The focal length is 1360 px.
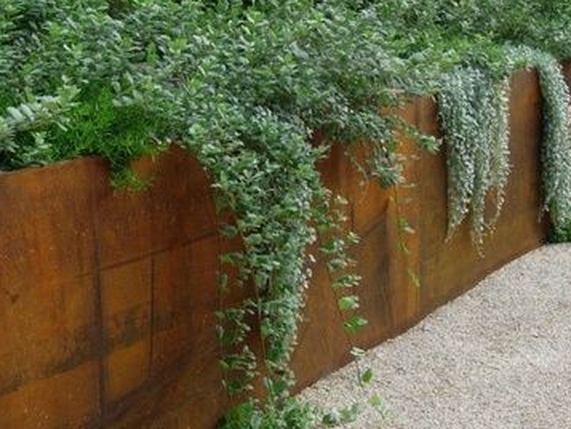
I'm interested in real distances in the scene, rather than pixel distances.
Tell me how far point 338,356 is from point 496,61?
1.42 m

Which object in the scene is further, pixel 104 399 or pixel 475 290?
pixel 475 290

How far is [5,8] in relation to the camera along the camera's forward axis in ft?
10.7

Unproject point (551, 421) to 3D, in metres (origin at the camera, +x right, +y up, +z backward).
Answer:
(0.72, -0.56, -3.70)

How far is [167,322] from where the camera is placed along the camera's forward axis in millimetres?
3215

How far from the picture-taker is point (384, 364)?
4.17 metres

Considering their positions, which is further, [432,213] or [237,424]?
[432,213]

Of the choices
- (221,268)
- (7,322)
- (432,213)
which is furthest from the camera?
(432,213)

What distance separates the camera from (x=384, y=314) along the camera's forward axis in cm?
433

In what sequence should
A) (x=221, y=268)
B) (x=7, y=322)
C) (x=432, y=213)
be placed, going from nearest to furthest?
(x=7, y=322) → (x=221, y=268) → (x=432, y=213)

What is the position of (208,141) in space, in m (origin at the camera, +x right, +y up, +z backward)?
(-0.18, 0.17, -3.11)

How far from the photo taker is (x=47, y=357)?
111 inches

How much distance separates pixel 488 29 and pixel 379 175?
6.58ft

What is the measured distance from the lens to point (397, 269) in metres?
4.39

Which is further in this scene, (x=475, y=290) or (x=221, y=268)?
(x=475, y=290)

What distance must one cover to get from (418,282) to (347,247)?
22.2 inches

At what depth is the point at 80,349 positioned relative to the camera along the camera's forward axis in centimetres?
292

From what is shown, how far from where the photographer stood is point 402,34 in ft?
15.6

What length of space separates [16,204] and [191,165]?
2.13ft

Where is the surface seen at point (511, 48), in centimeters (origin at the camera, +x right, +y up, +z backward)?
(89, 65, -535)

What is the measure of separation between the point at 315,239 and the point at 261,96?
1.59ft

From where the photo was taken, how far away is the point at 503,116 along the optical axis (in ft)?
16.0

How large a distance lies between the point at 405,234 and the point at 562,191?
4.87 ft
